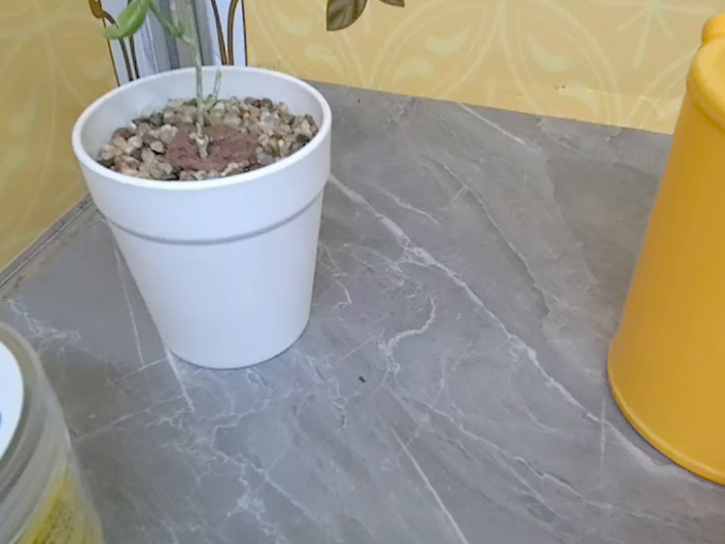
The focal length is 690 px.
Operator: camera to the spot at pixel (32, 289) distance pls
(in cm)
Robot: 31.2 cm
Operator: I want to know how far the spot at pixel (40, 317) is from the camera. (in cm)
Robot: 29.5 cm
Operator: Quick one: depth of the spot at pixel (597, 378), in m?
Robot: 0.268 m
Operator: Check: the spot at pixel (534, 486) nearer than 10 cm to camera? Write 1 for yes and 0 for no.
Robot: 0
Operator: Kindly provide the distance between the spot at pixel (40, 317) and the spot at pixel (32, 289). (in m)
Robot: 0.023 m
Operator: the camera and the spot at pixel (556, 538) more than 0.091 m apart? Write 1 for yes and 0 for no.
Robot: 1
